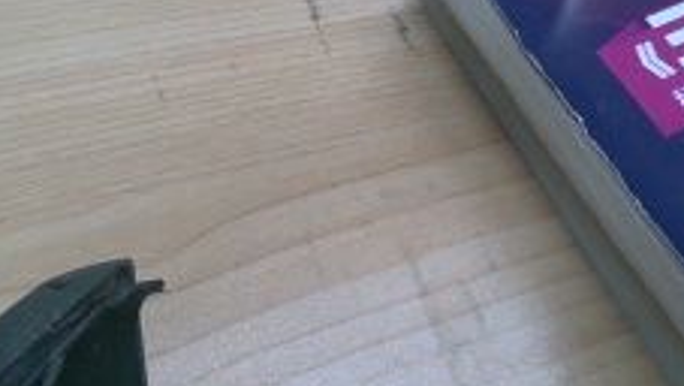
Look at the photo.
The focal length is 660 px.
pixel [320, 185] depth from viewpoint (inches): 5.8
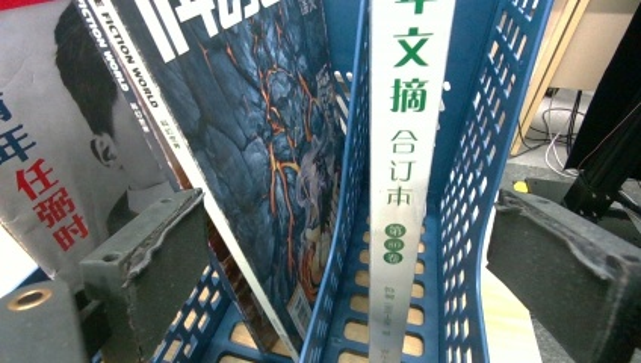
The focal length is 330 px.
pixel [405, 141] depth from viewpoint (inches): 3.5
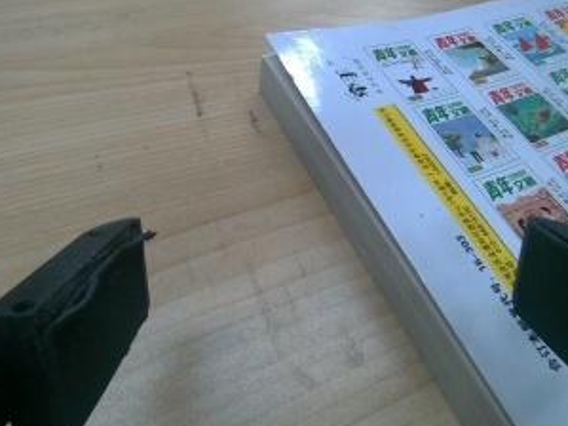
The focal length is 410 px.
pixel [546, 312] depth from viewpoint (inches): 3.3
